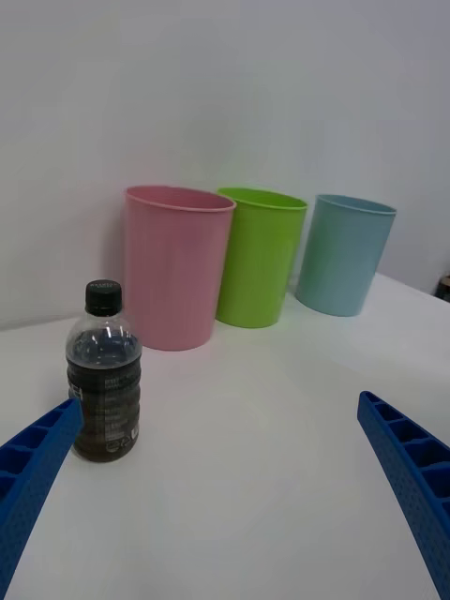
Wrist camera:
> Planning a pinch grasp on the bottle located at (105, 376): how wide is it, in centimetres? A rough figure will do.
7
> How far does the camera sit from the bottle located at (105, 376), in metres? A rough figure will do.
0.32
